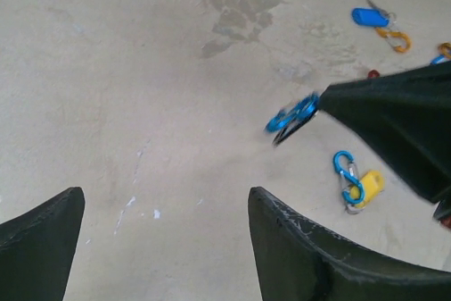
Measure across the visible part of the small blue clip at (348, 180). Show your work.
True size ≈ 5.2 cm
Opposite edges: (339, 151), (356, 203)
Size in pixels = √((356 - 339)² + (203 - 151)²) = 55 px
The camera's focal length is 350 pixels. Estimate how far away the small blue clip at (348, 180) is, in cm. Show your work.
Depth = focal length × true size / size in pixels = 350 × 5.2 / 55 = 33.1 cm
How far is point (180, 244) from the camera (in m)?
0.267
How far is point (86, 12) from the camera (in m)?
0.275
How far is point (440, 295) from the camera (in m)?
0.043
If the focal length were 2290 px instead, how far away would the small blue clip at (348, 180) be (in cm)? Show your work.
Depth = focal length × true size / size in pixels = 2290 × 5.2 / 55 = 216.5 cm
